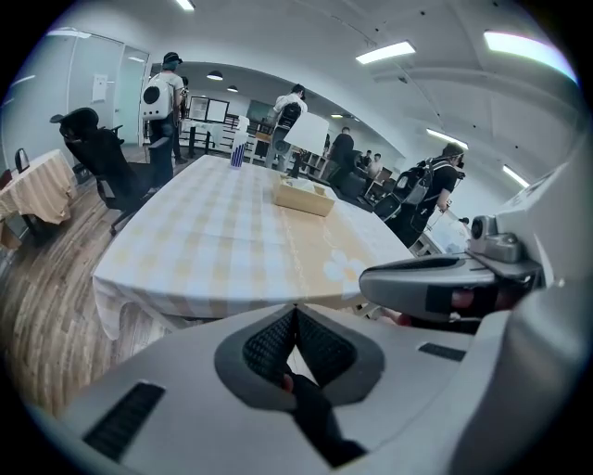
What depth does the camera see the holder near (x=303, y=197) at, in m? 0.500 meters
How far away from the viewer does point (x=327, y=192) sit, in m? 0.883 meters
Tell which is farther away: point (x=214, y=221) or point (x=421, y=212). point (x=421, y=212)
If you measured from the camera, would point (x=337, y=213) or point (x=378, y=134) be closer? point (x=337, y=213)
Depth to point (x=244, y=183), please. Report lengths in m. 0.548 meters
